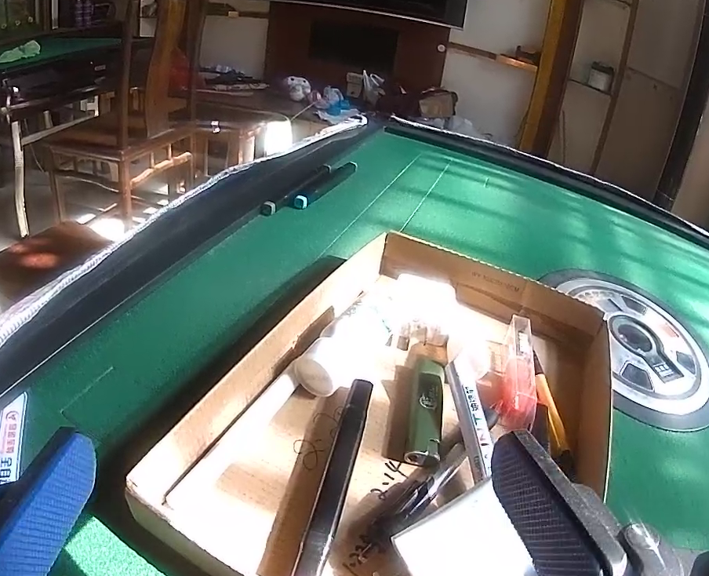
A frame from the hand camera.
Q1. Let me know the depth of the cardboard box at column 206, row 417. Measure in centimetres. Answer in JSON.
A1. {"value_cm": 22.8}

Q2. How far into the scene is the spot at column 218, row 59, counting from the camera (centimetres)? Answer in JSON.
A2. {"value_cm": 277.1}

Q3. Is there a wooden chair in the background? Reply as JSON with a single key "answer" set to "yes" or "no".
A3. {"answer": "yes"}

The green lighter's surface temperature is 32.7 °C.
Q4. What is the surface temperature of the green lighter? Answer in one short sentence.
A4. The green lighter's surface temperature is 32.7 °C.

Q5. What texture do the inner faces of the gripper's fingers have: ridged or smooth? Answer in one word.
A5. Ridged

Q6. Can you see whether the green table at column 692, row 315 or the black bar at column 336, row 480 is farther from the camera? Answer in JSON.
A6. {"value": "green table"}

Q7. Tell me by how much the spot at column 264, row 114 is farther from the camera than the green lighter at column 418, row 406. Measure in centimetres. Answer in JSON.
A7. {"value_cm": 164.9}

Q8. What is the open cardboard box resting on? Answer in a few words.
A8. A green table surface

